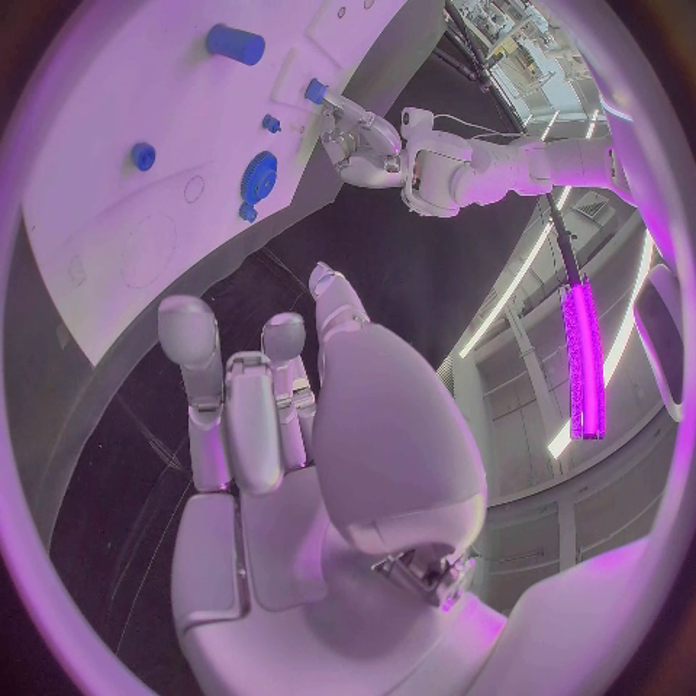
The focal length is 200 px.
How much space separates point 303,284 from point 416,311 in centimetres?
71.5

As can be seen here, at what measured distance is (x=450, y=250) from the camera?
3.285 feet

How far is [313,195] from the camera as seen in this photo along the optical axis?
18.42 inches

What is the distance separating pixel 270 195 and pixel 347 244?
79.5 cm

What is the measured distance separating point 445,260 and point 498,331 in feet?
8.015

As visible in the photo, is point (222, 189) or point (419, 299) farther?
point (419, 299)

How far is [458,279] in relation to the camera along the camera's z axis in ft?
3.502

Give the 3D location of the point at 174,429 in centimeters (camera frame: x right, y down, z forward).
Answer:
(-55.5, 22.1, 49.2)

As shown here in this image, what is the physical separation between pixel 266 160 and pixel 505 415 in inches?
121.67

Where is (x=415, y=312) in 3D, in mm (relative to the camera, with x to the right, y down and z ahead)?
(467, -175, 1168)

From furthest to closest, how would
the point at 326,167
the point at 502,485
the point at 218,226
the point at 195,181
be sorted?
the point at 502,485 → the point at 326,167 → the point at 218,226 → the point at 195,181

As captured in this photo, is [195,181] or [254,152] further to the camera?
[254,152]

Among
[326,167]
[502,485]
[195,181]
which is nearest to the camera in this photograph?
[195,181]

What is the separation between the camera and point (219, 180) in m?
0.153

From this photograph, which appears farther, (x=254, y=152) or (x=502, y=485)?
(x=502, y=485)

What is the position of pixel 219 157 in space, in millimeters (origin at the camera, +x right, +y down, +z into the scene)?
(-116, -146, 132)

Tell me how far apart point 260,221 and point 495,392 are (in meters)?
3.023

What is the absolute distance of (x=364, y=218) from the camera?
3.125ft

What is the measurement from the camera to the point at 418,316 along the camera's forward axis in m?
1.181

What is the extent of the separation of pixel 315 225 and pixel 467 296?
1.008m

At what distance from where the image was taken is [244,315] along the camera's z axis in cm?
69.3

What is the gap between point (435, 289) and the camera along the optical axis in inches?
43.38

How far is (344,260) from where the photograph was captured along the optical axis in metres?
1.052
